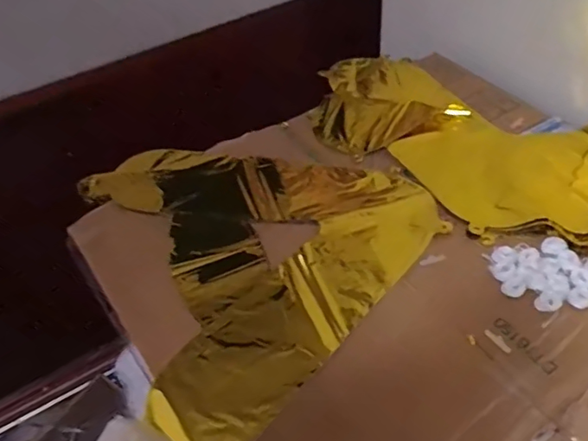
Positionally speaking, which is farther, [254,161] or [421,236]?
[254,161]

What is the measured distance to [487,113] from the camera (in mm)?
736

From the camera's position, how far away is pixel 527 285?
1.694 ft

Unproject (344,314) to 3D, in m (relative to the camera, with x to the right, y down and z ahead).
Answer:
(0.047, 0.088, 0.514)

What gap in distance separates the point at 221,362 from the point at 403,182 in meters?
0.288

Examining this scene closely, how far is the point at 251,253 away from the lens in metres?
0.566

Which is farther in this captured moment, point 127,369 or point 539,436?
point 127,369

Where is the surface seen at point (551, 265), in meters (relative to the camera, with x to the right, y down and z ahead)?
(0.249, 0.044, 0.528)

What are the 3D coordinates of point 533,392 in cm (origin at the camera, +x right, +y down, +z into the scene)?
(20.1, 14.4, 45.6)

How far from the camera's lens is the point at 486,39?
99.0 cm

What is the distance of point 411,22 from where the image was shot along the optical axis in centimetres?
103.8

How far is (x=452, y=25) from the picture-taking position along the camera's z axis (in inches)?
40.48

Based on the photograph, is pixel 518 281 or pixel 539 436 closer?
pixel 539 436

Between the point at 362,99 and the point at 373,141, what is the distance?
101mm

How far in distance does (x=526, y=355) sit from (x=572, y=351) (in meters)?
0.040

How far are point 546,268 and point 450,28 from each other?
0.653 metres

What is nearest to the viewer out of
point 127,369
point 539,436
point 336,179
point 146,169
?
point 539,436

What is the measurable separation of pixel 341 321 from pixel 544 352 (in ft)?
0.590

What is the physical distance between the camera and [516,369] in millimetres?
470

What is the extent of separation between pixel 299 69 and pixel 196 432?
2.869 ft

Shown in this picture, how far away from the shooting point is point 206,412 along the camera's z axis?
1.494 feet

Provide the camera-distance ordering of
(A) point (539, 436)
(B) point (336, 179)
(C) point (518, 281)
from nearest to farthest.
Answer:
(A) point (539, 436) → (C) point (518, 281) → (B) point (336, 179)

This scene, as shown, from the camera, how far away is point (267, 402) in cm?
46.6
